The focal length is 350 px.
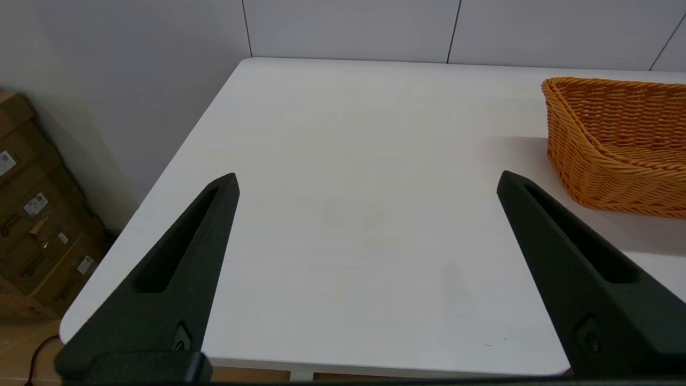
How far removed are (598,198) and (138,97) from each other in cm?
83.9

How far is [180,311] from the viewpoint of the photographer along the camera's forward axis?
0.241ft

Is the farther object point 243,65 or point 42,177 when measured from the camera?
point 42,177

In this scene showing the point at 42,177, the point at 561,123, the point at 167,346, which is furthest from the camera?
the point at 42,177

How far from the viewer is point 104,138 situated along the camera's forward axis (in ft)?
2.676

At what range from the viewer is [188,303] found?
0.253 feet

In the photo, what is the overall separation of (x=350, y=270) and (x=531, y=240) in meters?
0.246

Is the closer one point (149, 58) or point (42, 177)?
point (149, 58)

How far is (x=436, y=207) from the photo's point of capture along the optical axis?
1.319 feet

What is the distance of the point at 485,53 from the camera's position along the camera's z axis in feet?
2.194

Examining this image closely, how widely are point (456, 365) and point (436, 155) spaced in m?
0.277

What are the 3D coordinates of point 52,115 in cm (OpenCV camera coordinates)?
(-67.0, -18.6, 77.6)

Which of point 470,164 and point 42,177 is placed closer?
point 470,164

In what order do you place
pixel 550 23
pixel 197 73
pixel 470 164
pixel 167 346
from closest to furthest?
1. pixel 167 346
2. pixel 470 164
3. pixel 550 23
4. pixel 197 73

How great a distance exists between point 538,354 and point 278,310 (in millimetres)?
221

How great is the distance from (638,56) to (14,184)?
1335 mm

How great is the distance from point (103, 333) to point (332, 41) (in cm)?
67.6

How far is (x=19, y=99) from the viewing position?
0.749 metres

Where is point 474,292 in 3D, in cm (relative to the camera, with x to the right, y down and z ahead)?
(11.8, 8.9, 32.3)

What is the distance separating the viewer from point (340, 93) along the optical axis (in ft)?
1.929

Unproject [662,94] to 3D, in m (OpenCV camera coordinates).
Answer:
(0.411, -0.136, 0.449)

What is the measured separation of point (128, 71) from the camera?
69.3 centimetres

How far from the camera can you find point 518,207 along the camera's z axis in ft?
0.361
